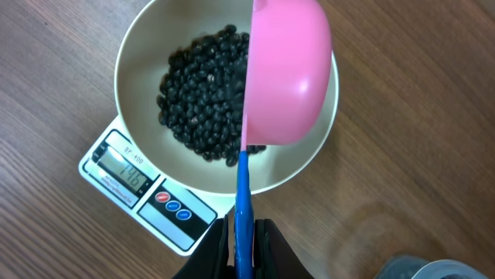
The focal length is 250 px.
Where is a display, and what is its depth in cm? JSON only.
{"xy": [114, 162], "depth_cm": 25.9}
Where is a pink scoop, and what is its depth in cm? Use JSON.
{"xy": [289, 58], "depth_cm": 10.5}
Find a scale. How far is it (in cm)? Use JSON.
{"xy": [175, 211], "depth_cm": 26.2}
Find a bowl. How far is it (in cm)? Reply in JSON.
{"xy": [171, 22], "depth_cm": 21.0}
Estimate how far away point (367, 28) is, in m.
0.308
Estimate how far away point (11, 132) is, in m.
0.269
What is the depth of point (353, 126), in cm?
30.3
